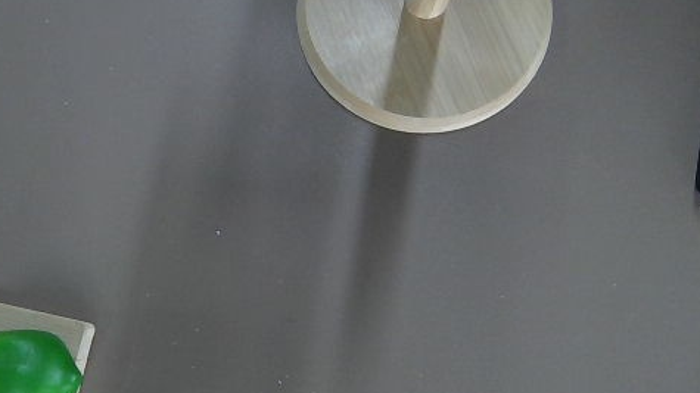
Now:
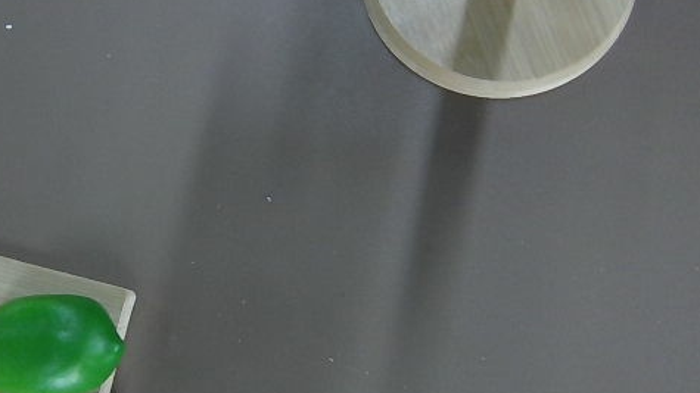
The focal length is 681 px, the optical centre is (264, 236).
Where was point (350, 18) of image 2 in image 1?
[289, 63]
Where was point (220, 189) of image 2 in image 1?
[172, 225]
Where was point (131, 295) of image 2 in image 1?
[90, 327]
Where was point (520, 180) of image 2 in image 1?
[450, 208]
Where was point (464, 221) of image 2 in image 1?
[400, 248]
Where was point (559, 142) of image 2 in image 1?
[484, 172]
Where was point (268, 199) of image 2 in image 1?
[218, 233]
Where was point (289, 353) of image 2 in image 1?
[240, 378]
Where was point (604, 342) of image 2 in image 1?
[532, 356]
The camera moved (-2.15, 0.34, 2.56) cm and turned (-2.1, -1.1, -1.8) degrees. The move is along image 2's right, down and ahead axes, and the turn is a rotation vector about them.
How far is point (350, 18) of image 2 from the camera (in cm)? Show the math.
Match in image 1: (289, 63)
Lens distortion: small
Corrected for the turn = (289, 63) rotated by (2.1, 1.1, 1.8) degrees = (308, 37)
Shift in x = 308 - 350 = -42 px
Pixels from centre = 308 - 264 = 44 px
Depth = (focal length * move right - pixels from centre * move ahead) / shift = (681 * (-2.15) - 44 * 2.56) / (-42) = (-1464.15 - 112.64) / (-42) = -1576.79 / (-42) = 37.5 cm
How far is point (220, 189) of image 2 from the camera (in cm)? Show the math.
Match in image 1: (172, 225)
Lens distortion: small
Corrected for the turn = (172, 225) rotated by (2.1, 1.1, 1.8) degrees = (186, 197)
Shift in x = 186 - 220 = -34 px
Pixels from centre = 186 - 264 = -78 px
Depth = (focal length * move right - pixels from centre * move ahead) / shift = (681 * (-2.15) - (-78) * 2.56) / (-34) = (-1464.15 - (-199.68)) / (-34) = -1264.47 / (-34) = 37.2 cm
